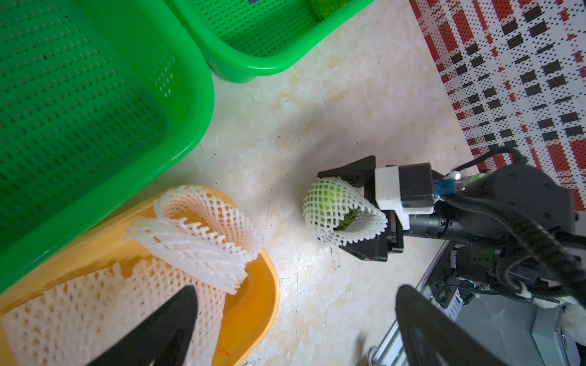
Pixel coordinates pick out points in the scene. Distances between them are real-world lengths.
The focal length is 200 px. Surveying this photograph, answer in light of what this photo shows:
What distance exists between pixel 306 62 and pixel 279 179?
0.196 metres

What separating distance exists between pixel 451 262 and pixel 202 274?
49.6 cm

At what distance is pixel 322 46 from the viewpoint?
36.6 cm

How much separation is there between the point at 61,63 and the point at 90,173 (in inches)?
4.21

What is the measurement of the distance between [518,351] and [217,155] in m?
0.872

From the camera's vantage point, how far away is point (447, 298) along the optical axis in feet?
1.389

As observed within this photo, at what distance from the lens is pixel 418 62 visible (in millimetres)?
494

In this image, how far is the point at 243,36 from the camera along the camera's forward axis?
0.295 m

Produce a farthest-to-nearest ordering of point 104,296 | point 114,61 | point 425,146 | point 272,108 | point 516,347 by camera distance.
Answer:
point 516,347 → point 425,146 → point 272,108 → point 114,61 → point 104,296

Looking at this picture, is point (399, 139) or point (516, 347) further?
point (516, 347)

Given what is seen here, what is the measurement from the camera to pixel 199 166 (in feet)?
0.835

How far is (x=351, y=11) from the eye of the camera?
0.875ft

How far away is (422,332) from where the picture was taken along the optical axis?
0.253 feet

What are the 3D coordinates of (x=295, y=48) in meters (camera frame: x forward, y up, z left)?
(0.222, 0.134, 0.001)

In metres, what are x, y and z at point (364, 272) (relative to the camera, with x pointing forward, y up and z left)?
(0.351, -0.146, -0.117)

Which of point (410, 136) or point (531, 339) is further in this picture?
point (531, 339)

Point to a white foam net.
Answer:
[319, 218]

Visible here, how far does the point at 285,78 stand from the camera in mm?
324
